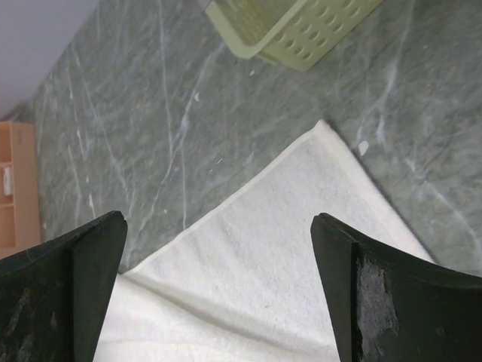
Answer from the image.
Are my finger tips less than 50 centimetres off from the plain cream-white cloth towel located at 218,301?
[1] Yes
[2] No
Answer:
1
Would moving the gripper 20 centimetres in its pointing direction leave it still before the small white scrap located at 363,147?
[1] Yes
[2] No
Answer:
2
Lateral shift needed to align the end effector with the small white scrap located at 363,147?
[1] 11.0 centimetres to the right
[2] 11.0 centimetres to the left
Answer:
1
